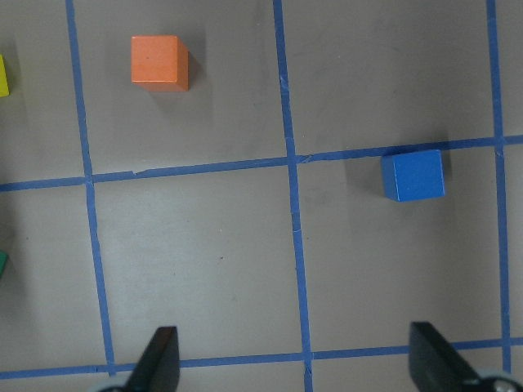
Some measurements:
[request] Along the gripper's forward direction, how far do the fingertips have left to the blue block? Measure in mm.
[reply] Around 240mm.
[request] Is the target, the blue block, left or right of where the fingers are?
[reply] Right.
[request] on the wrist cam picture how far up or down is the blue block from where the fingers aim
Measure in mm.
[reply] Up 52mm.
